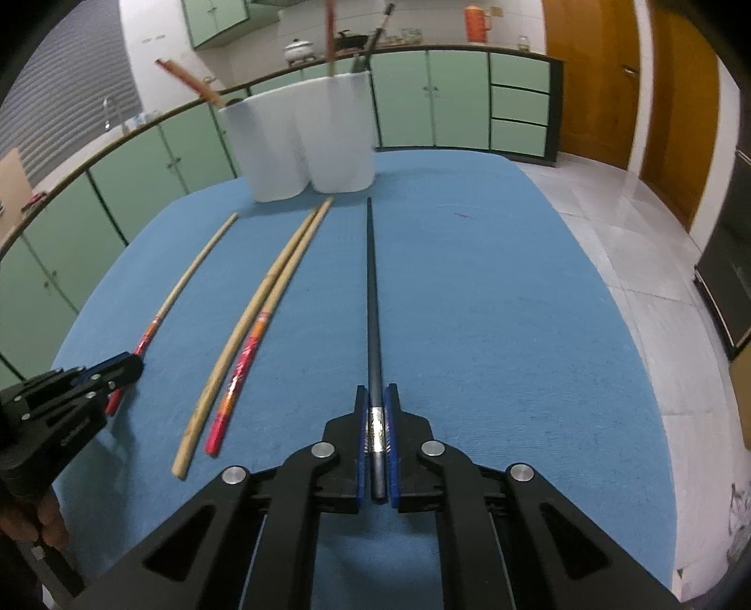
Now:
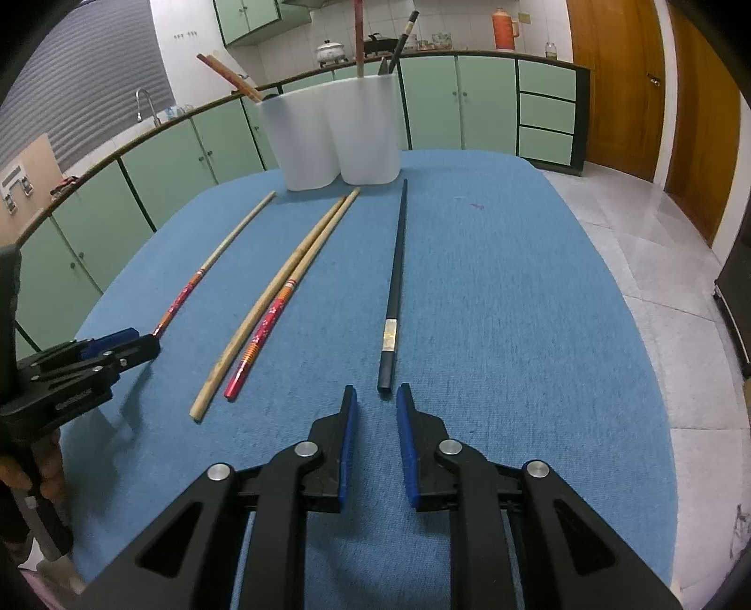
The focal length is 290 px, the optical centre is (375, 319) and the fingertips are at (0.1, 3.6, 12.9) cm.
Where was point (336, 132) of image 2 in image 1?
[305, 136]
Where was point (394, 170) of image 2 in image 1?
[368, 175]
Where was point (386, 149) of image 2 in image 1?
[358, 153]
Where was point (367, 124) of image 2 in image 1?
[339, 126]
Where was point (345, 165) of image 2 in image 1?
[315, 172]
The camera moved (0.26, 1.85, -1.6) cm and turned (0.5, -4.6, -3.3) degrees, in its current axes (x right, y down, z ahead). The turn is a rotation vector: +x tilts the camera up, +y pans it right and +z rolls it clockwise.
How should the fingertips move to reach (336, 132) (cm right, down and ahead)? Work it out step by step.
Match in image 1: (305, 136)
Lens distortion: too large to triangulate
Estimated depth ≈ 25.3 cm
Right of the camera ≈ -4.1 cm
Down from the camera ≈ -19.5 cm
Offset = (right, down, depth) - fingertips = (-4.1, -19.5, 25.3) - (0.1, 3.6, 12.9) = (-4.2, -23.1, 12.4) cm
Would closing now pinch that exact spot? no
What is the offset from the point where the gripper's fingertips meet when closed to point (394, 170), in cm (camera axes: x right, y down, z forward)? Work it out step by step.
Match in image 1: (368, 175)
Lens distortion: too large to triangulate
Estimated depth ≈ 28.3 cm
Right of the camera ≈ 2.0 cm
Down from the camera ≈ -16.2 cm
Offset = (right, down, depth) - fingertips = (2.0, -16.2, 28.3) - (0.1, 3.6, 12.9) = (1.9, -19.8, 15.4) cm
Would closing now pinch that exact spot? no
